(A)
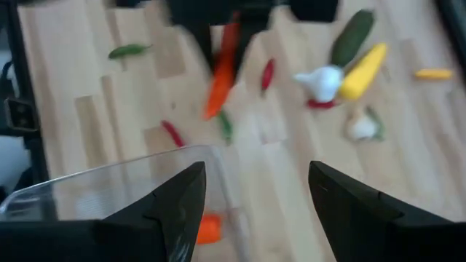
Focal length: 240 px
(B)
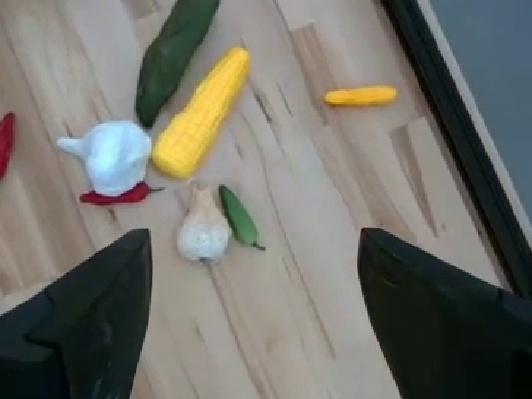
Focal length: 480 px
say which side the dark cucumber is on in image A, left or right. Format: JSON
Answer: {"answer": "right"}
